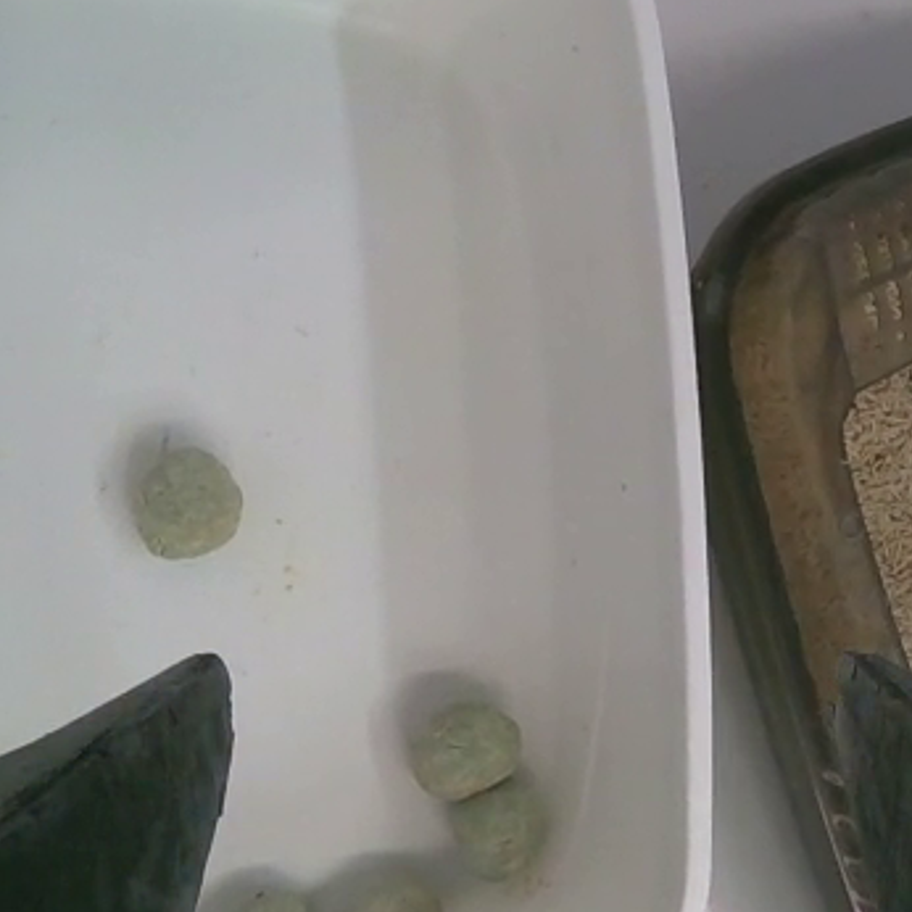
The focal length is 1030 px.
For the fingertips to be even with the white tray seen at (x=657, y=444), the arm must advance 5.3 inches.
For the fingers to line up with the white tray seen at (x=657, y=444), the hand should shift 1.4 inches to the right.
